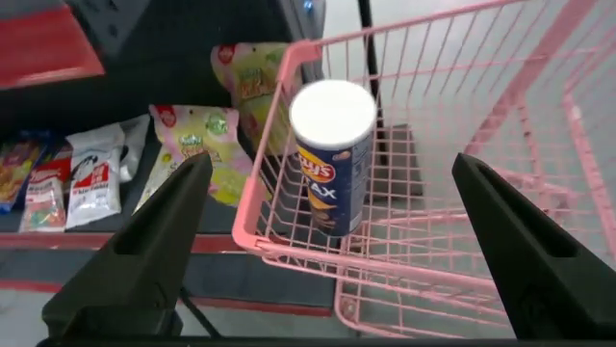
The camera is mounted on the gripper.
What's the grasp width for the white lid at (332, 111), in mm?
67 mm
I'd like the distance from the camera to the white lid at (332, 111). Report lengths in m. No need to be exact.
0.25 m
